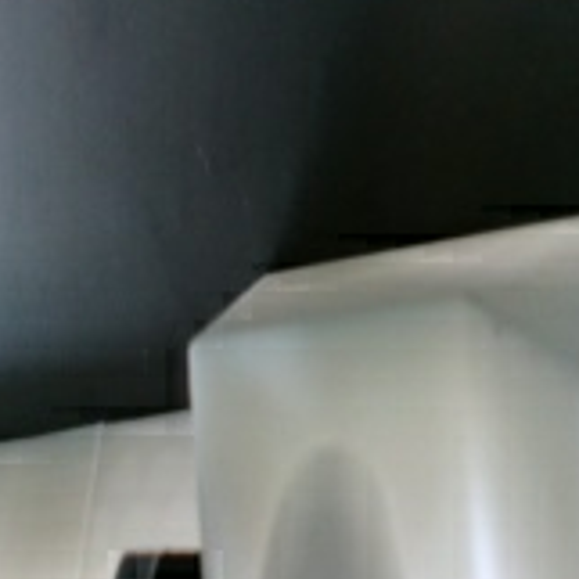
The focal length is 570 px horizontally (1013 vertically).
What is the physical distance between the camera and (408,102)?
0.115m

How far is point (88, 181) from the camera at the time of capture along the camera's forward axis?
0.404ft

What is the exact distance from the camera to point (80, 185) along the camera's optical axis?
0.123 m

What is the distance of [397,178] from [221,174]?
0.038 m

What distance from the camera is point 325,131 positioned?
118mm

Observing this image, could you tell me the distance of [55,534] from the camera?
0.098 m

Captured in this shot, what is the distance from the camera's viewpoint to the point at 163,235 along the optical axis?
5.05 inches

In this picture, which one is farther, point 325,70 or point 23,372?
point 23,372

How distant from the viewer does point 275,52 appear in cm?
11.1

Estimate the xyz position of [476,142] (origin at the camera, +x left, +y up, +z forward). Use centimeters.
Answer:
(-4.0, 1.8, 11.9)

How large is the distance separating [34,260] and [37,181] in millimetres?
13

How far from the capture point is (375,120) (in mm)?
117

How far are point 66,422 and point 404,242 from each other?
2.96 inches

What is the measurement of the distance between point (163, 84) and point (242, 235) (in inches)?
1.01

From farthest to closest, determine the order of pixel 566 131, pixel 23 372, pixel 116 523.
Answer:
pixel 23 372 > pixel 566 131 > pixel 116 523

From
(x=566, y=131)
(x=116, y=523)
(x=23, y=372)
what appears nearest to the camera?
(x=116, y=523)

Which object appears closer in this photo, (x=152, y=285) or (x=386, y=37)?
(x=386, y=37)

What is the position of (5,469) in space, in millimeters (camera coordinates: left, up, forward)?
(53, -19, 110)

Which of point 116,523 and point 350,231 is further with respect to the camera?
point 350,231

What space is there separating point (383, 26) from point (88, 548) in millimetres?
75

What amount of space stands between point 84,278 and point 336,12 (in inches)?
2.66

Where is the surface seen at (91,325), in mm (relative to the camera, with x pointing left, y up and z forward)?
(47, -5, 138)

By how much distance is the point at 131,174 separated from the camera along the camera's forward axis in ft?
0.402
